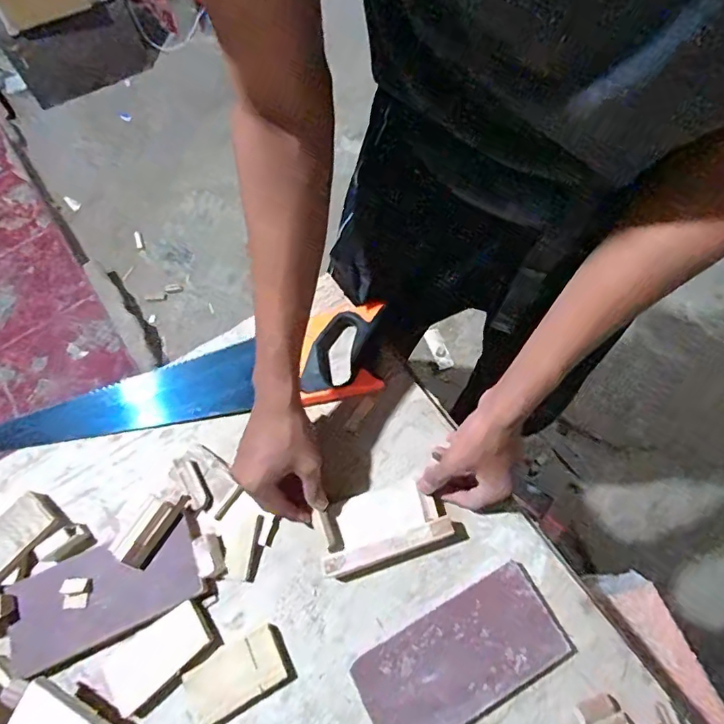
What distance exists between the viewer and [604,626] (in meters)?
0.498

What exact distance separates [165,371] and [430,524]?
14.58 inches

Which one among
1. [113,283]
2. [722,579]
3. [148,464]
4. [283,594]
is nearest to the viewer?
[283,594]

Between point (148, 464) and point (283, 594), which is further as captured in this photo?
point (148, 464)

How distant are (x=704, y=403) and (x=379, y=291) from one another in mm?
1326

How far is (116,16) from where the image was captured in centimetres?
177.8

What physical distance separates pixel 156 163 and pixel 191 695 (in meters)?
1.692

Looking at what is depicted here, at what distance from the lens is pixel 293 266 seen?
44.0cm

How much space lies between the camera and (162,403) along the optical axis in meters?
0.609

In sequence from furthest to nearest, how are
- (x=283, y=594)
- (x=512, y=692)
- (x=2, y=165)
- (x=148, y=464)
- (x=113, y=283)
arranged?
1. (x=2, y=165)
2. (x=113, y=283)
3. (x=148, y=464)
4. (x=283, y=594)
5. (x=512, y=692)

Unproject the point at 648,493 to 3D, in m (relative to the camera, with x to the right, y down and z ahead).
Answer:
(0.723, 0.331, 1.259)

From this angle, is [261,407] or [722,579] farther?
[722,579]

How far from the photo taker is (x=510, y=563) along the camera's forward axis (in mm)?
507

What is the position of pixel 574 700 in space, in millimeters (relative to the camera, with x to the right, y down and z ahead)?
(195, 311, 461)

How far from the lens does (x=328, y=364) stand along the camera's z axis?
2.096 ft

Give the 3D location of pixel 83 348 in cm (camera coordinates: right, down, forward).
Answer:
(-73.7, -3.7, 130.9)

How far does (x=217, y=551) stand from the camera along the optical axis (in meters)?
0.540

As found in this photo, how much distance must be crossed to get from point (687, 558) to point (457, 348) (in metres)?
0.748

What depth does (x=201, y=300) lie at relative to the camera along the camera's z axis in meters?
1.503

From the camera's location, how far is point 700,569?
1.193 meters

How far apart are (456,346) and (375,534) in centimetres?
93.6

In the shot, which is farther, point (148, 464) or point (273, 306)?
point (148, 464)

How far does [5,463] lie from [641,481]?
1.344 m
